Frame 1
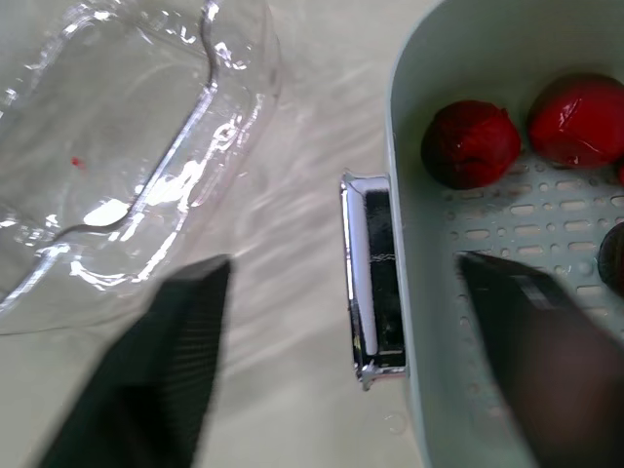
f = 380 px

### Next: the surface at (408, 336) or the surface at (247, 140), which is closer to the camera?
The surface at (408, 336) is closer.

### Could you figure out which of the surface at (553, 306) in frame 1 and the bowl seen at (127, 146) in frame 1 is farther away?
That's the bowl seen at (127, 146) in frame 1.

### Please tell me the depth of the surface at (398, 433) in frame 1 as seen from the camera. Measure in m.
It's about 0.131 m away.

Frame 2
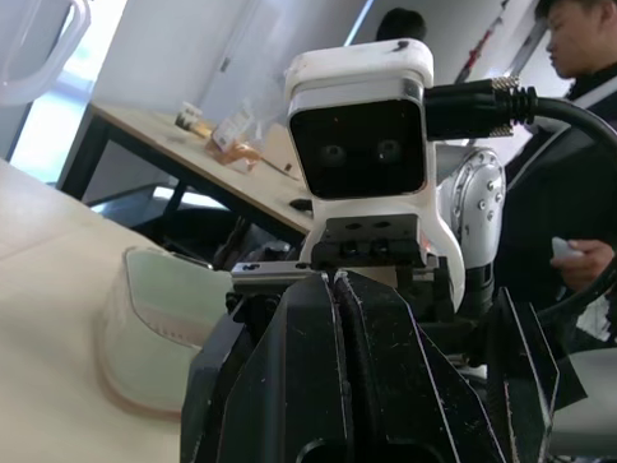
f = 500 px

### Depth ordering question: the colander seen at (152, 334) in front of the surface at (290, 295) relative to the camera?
no

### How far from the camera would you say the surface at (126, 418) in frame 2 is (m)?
Looks like 0.351 m.

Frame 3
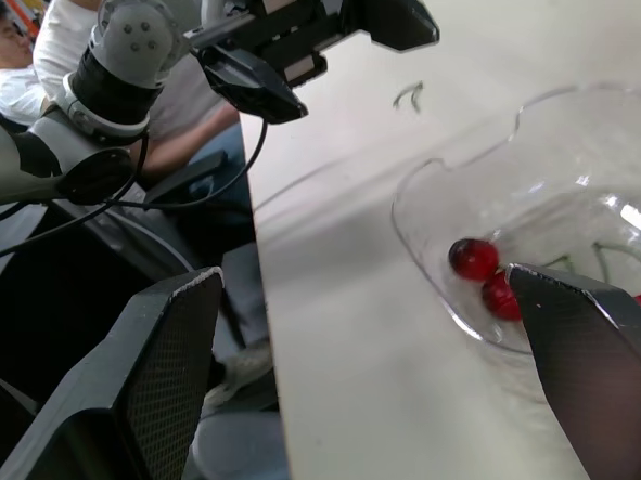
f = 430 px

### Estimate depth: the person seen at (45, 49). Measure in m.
Close to 0.900 m.

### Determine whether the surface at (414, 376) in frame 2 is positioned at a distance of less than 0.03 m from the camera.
no

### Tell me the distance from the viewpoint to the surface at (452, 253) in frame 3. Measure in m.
Estimated at 0.275 m.

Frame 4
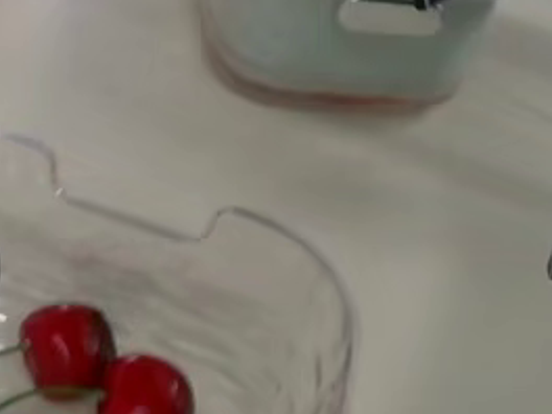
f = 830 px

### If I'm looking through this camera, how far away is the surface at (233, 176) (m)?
Somewhere near 0.379 m.

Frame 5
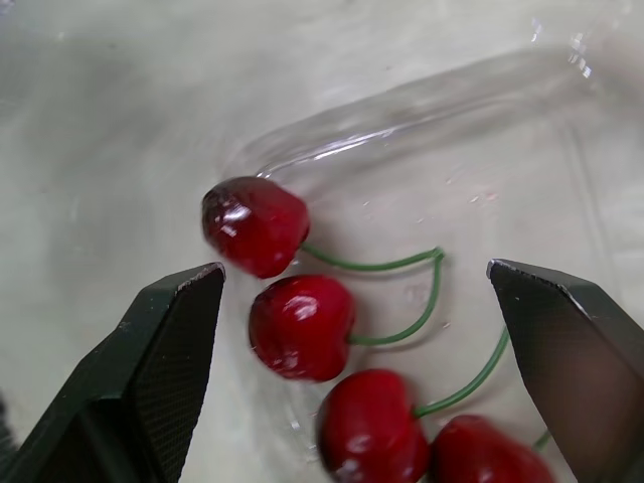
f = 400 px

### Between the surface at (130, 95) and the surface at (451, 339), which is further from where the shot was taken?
It would be the surface at (130, 95).

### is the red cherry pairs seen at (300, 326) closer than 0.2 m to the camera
yes

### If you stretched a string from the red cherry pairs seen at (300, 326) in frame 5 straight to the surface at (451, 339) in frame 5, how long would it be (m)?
Somewhere around 0.044 m.

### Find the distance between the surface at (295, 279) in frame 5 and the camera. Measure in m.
0.116 m from the camera.

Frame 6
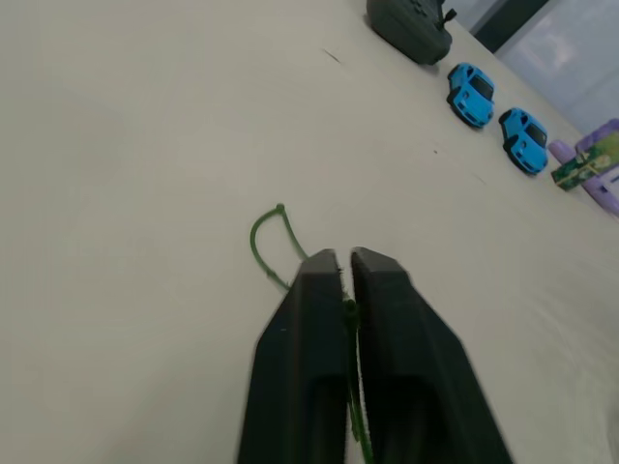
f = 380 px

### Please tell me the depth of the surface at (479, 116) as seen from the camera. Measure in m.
Looks like 0.355 m.

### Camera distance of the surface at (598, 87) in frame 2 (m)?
Estimated at 0.978 m.

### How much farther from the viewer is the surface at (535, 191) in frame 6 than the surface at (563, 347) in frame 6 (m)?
Looks like 0.127 m.

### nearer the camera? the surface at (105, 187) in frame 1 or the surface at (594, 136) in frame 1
Should be the surface at (594, 136) in frame 1.

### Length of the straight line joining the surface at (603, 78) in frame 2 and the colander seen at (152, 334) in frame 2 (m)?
My estimate is 0.993 m.

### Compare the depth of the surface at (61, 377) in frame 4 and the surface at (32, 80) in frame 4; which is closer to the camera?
Closer: the surface at (61, 377) in frame 4

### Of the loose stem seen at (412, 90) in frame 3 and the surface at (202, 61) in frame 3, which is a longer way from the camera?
The loose stem seen at (412, 90) in frame 3 is farther.

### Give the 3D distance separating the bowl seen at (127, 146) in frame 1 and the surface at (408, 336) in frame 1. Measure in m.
That's roughly 0.146 m.

